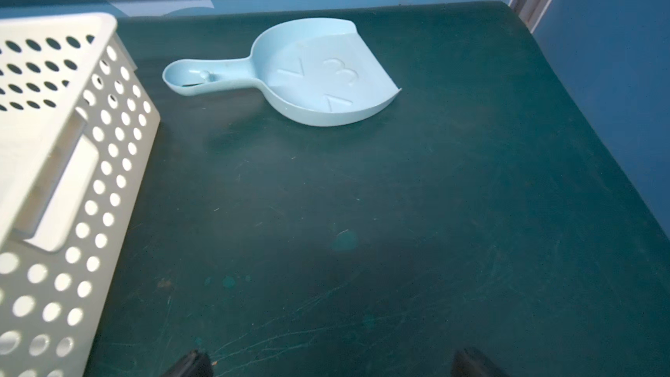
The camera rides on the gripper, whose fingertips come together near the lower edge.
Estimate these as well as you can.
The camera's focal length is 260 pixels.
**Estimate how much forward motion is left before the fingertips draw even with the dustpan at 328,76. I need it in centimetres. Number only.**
24.0

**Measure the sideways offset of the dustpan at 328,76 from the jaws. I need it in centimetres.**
left: 0.4

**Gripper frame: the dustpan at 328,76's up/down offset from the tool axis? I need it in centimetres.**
up: 9.3

